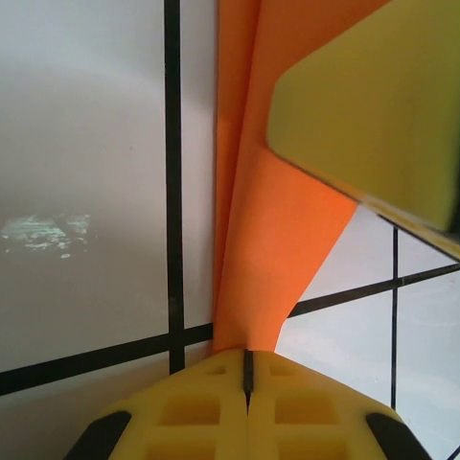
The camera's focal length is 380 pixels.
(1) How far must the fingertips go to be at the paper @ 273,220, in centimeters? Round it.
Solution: 4
